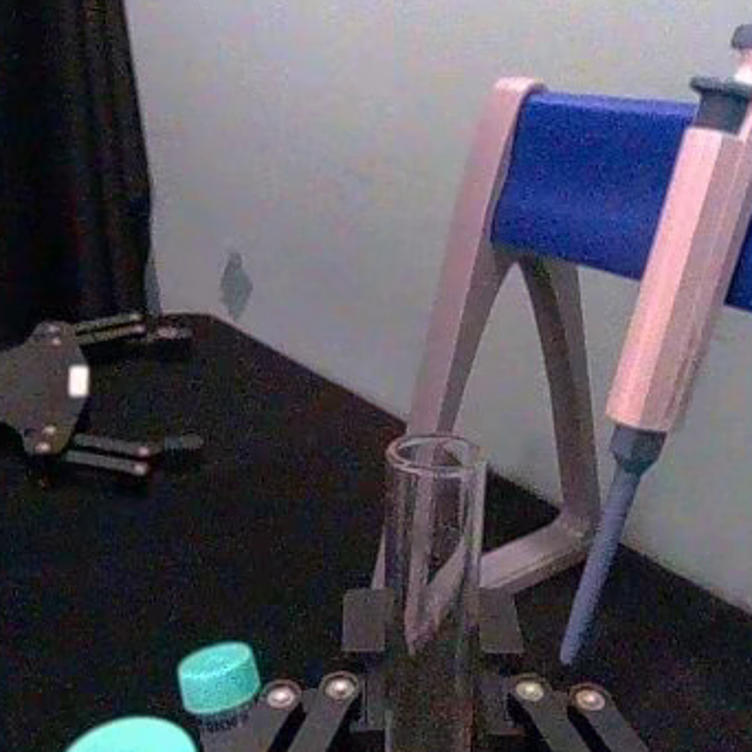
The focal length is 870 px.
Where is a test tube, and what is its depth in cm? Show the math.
Position in the image: (434, 484)
Edge pixels: (390, 611), (476, 614)
Span in pixels = √((476 − 390)² + (614 − 611)²) = 86 px
Physical span ≈ 1.4 cm
Depth = focal length × physical span ÷ span in pixels = 870 × 1.4 ÷ 86 = 14.2 cm
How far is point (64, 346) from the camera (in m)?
0.423
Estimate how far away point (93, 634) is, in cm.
44.4
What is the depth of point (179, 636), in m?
0.443
